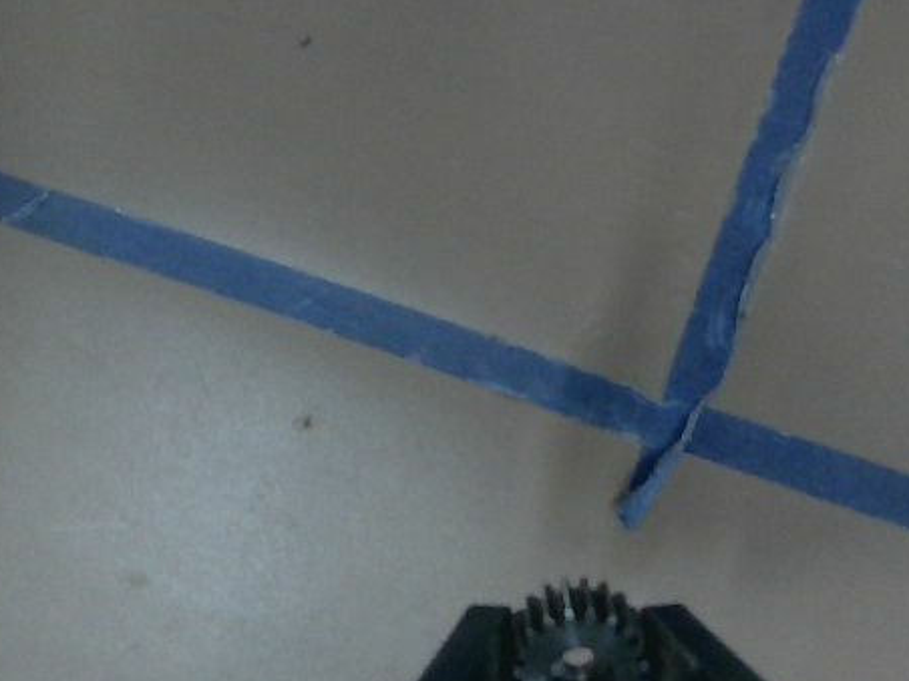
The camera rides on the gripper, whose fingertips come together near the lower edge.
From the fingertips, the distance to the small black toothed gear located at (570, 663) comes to 0.6 in.
